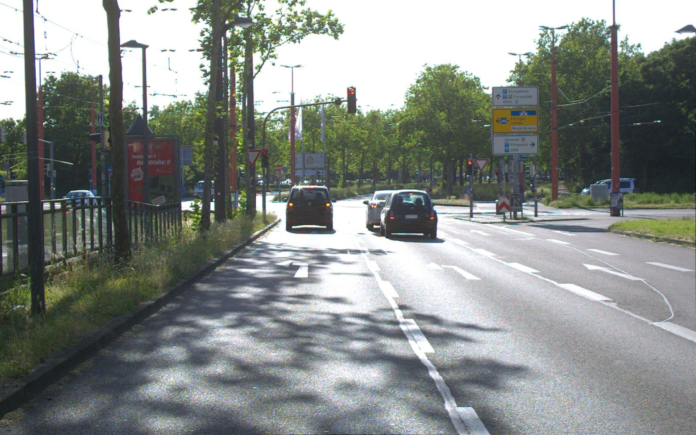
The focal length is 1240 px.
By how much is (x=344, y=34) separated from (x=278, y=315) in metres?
34.5

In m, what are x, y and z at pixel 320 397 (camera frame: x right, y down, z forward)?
(-0.19, 1.36, 9.19)

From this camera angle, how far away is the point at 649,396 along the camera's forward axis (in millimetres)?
9552

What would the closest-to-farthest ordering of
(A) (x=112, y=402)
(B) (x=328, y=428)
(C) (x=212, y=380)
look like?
1. (B) (x=328, y=428)
2. (A) (x=112, y=402)
3. (C) (x=212, y=380)

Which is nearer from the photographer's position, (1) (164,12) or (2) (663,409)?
(2) (663,409)

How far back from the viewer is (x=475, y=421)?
27.5 feet

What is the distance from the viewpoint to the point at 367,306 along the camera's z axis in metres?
16.4

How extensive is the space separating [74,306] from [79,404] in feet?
16.2

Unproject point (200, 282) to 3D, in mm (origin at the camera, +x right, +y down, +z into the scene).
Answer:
(-2182, 1033, 18619)

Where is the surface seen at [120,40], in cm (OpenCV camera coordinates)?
(-330, -251, 1822)

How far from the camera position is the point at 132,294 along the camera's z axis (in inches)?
579

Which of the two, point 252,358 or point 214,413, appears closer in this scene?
point 214,413

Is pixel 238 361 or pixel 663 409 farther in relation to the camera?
pixel 238 361

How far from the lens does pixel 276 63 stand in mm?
48897

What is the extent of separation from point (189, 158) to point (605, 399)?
75.9 ft

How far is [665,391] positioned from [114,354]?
4818 millimetres

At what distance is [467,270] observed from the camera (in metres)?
23.7

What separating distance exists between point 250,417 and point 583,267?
57.4ft

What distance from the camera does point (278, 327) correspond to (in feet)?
45.2

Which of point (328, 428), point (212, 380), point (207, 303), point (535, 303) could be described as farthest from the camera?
point (535, 303)

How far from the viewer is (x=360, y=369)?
10.6 meters

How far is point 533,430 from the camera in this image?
802 cm

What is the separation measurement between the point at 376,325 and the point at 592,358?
3331mm
